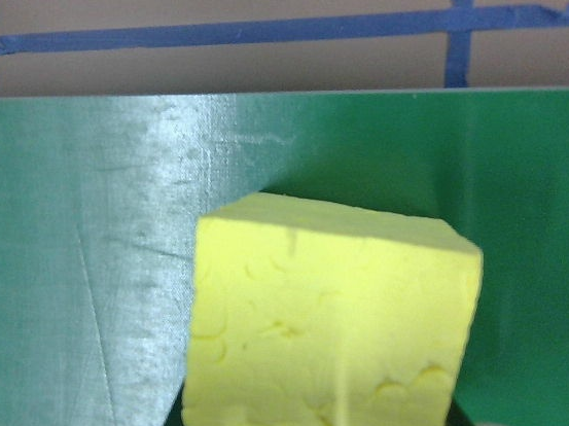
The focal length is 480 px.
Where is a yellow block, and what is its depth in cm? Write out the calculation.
Location: (332, 314)
Edges: (191, 326), (463, 348)
Span in pixels = √((463 - 191)² + (348 - 326)²) = 273 px
True span ≈ 6.0 cm
Depth = focal length · true span / span in pixels = 480 · 6.0 / 273 = 10.5 cm
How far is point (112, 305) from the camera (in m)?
0.179
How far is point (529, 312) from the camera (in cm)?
15.0
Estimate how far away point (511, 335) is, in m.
0.152
